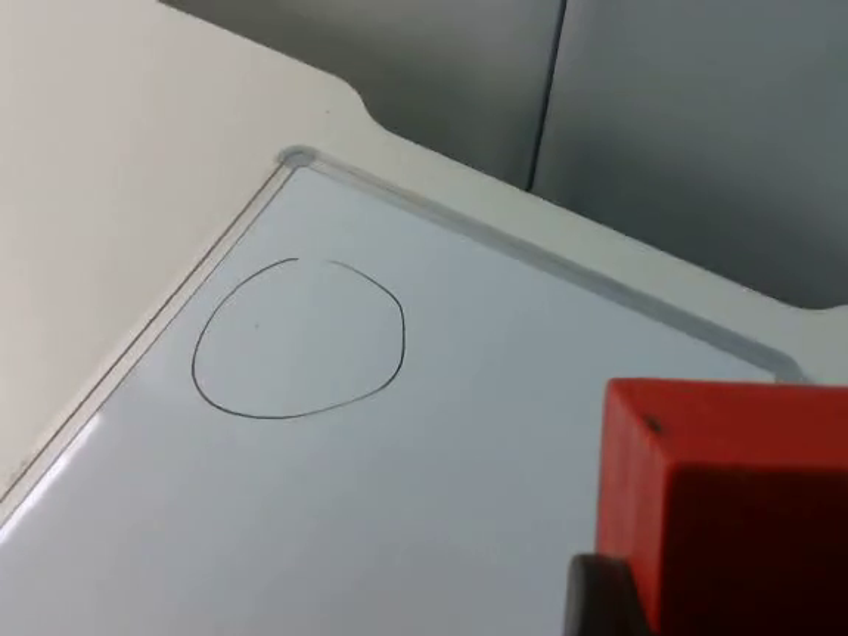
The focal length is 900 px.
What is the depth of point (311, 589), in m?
0.497
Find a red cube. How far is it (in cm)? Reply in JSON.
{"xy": [782, 533], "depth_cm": 9.5}
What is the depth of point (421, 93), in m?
0.743
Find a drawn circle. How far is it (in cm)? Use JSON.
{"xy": [297, 340], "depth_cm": 57.6}
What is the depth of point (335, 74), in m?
0.775
